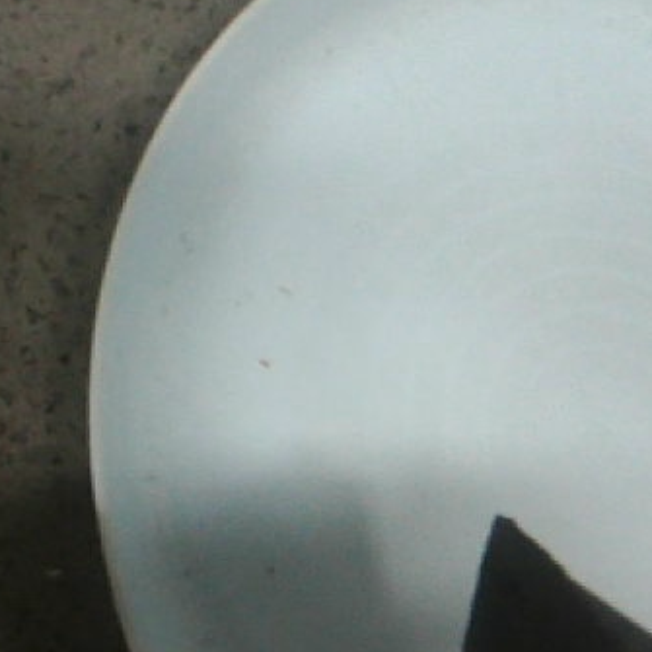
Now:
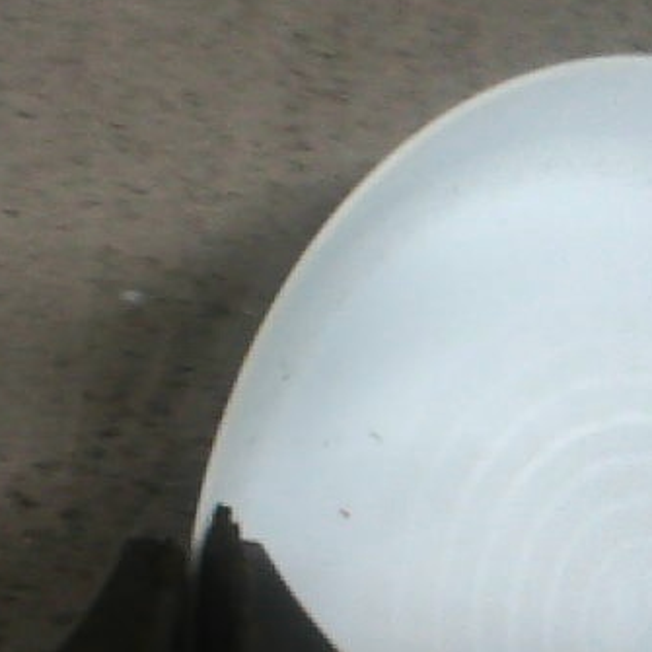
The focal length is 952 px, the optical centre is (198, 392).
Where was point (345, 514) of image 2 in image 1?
moved
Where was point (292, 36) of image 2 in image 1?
out of view
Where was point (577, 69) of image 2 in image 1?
out of view
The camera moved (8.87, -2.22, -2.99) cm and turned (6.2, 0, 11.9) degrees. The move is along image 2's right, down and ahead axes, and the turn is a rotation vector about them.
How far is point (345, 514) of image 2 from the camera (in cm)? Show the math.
Match in image 1: it moved, so can't triangulate
Depth ≈ 15.8 cm
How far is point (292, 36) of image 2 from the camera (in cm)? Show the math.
Match in image 1: out of view, so can't triangulate
Depth ≈ 24.6 cm
